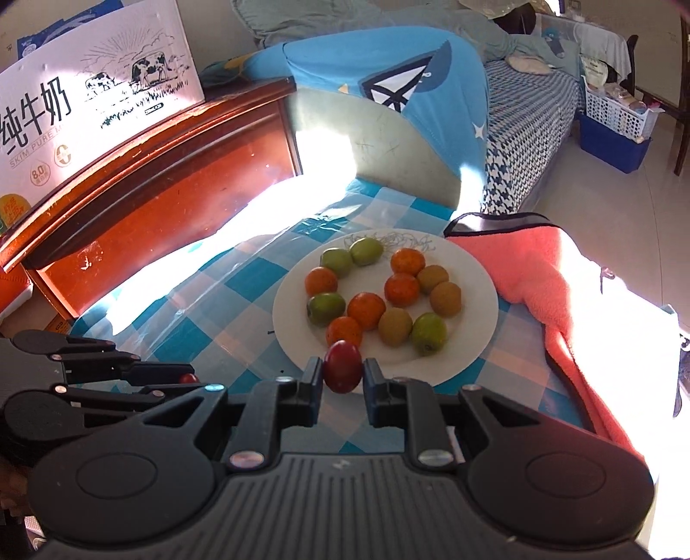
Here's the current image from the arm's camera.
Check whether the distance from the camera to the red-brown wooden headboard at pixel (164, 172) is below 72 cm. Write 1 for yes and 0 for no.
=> 1
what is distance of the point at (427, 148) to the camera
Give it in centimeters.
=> 36.8 cm.
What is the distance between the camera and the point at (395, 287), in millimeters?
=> 276 mm.
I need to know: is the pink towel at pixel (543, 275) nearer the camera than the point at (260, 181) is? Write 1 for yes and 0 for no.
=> 1
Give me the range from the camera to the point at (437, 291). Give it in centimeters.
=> 26.6 cm.
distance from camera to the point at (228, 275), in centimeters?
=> 36.7 cm.
